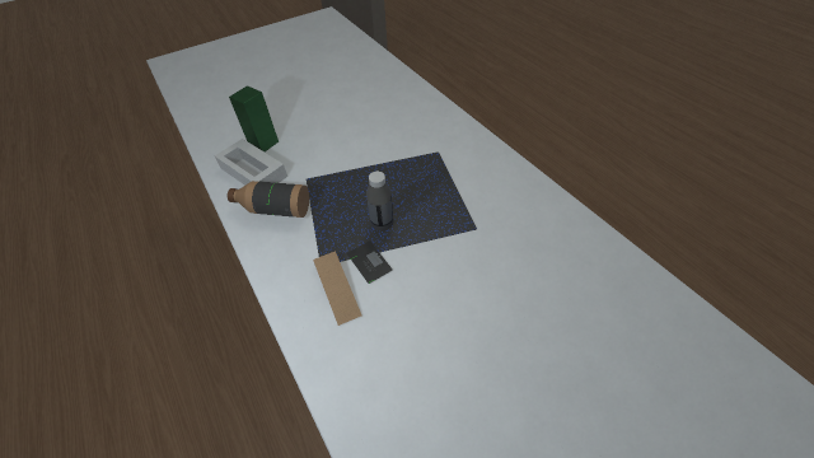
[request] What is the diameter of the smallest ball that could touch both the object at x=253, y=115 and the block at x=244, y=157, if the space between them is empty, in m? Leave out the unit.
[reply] 0.013
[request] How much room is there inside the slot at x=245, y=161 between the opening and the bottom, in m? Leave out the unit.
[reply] 0.036
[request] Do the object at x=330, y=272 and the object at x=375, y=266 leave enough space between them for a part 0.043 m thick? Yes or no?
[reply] no
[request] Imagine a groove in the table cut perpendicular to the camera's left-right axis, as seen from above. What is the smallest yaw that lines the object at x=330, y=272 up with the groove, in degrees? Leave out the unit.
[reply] 23
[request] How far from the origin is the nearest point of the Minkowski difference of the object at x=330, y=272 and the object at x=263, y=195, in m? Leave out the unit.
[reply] 0.113
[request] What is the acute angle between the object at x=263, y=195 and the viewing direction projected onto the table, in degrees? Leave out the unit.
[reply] 80
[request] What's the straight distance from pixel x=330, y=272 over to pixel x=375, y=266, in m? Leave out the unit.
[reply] 0.087
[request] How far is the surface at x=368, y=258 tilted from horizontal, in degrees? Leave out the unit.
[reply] 0
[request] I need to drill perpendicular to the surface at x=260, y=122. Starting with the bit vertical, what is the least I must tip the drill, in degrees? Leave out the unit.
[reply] 90
